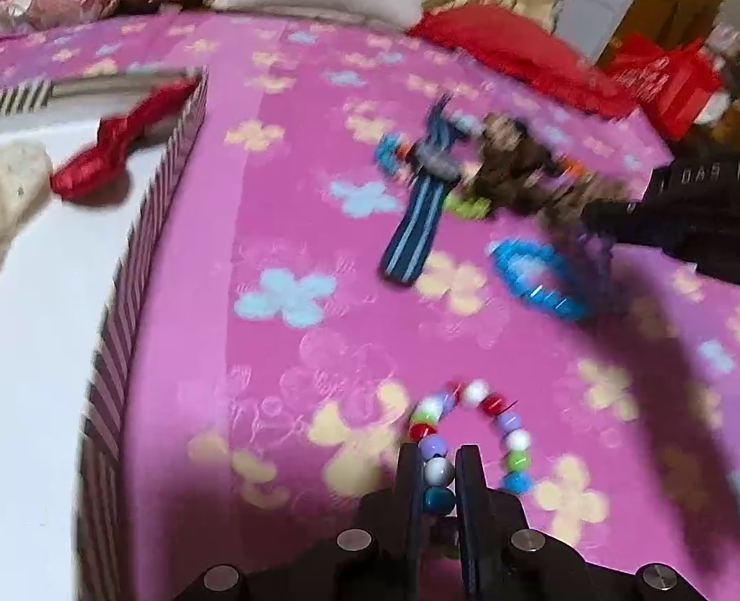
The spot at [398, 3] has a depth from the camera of 713 millimeters.
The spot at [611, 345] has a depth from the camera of 221 millimeters.
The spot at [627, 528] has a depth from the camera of 143 millimeters.
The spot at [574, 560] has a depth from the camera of 63 millimeters.
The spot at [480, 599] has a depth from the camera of 61 millimeters.
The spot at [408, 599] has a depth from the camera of 64 millimeters.
